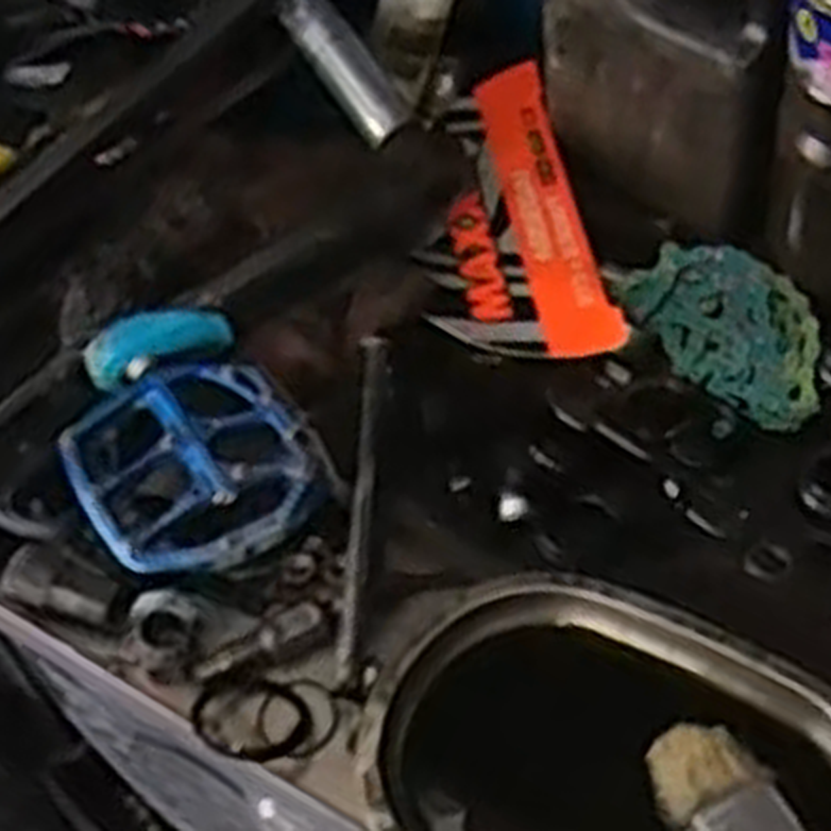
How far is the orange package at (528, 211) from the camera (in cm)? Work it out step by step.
Edges: (485, 79), (585, 359)
Real size ≈ 15.6 cm
Apparent size = √((585 - 485)² + (359 - 79)²) = 297 px
Focal length ≈ 1440 px
Distance from the camera = focal length × real size / apparent size = 1440 × 15.6 / 297 = 75.6 cm
